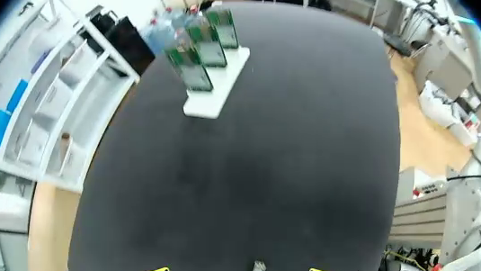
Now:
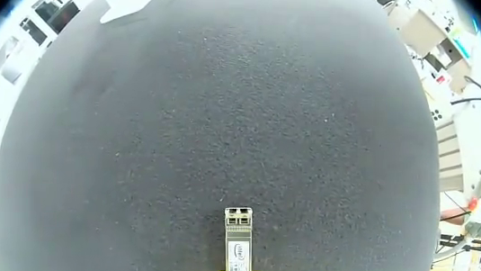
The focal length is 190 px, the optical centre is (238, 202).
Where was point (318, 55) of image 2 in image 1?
[315, 190]
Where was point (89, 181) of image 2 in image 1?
[200, 240]
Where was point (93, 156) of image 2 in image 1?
[202, 228]
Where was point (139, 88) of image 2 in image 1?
[226, 200]
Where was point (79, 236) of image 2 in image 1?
[191, 262]
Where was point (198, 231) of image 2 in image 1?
[248, 269]
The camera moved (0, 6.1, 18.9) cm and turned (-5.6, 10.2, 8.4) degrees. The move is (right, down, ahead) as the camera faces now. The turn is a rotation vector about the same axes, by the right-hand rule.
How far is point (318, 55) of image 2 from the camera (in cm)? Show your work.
Match in image 1: (315, 190)
Lens distortion: too large to triangulate
Depth ≈ 11.2 cm
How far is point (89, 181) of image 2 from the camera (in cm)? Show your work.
Match in image 1: (200, 240)
Lens distortion: too large to triangulate
Depth ≈ 10.5 cm
